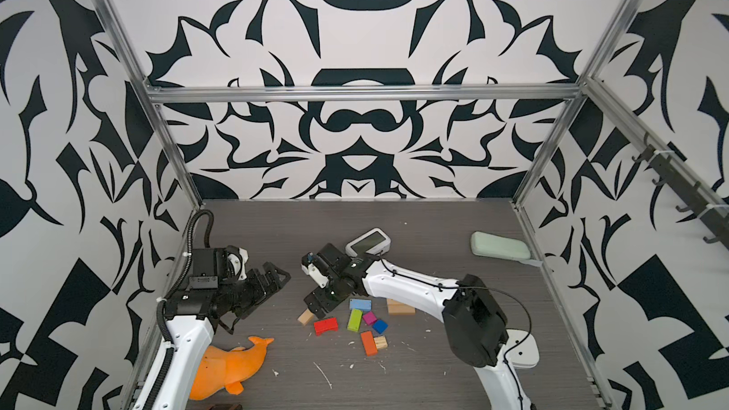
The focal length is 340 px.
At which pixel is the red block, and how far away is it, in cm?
(324, 325), 90.4 cm
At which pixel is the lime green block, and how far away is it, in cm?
(355, 319), 93.2 cm
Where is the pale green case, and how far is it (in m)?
(483, 244), 1.087 m
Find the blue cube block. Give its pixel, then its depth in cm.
(380, 325), 93.0 cm
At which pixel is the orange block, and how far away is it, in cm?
(370, 348), 88.2 cm
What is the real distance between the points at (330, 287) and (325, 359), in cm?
21.9
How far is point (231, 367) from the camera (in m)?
0.80
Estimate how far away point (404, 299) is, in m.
0.62
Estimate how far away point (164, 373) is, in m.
0.45
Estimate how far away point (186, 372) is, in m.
0.47
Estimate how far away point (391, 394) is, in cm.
82.8
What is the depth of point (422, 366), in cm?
86.5
